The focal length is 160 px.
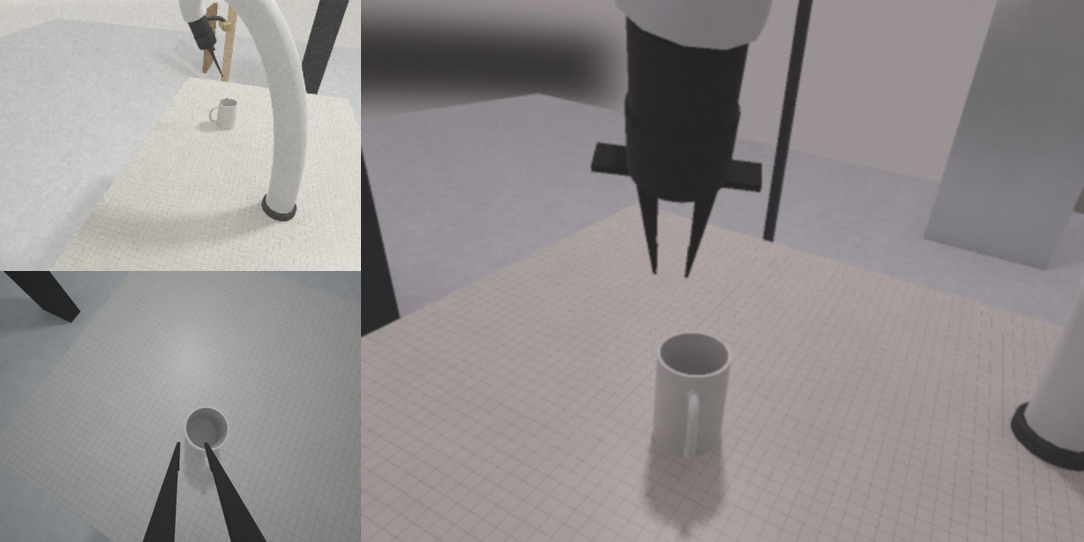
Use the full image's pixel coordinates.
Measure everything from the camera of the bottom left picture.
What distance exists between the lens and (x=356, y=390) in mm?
370

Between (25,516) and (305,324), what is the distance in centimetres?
184.2

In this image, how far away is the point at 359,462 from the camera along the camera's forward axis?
33.0 centimetres

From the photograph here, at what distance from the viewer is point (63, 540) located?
1.052 meters

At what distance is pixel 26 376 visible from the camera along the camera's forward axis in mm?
1381

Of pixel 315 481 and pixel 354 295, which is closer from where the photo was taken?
pixel 315 481

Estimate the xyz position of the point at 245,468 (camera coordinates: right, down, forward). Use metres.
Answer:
(0.137, 0.131, 0.336)

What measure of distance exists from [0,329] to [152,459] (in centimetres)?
221.8

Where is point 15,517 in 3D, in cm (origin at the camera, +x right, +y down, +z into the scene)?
(-114.3, 77.2, 109.8)

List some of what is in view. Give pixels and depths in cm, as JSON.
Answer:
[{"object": "mug", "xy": [206, 431], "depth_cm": 35.6}]

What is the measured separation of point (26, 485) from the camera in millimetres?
1149

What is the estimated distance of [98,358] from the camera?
0.420 meters

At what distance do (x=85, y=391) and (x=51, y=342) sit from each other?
1.537m

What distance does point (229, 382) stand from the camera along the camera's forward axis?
38.8 cm

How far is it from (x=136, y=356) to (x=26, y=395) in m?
1.495

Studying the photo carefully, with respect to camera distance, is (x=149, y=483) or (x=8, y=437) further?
(x=8, y=437)

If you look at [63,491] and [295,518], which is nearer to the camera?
[295,518]

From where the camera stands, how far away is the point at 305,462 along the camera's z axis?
335mm
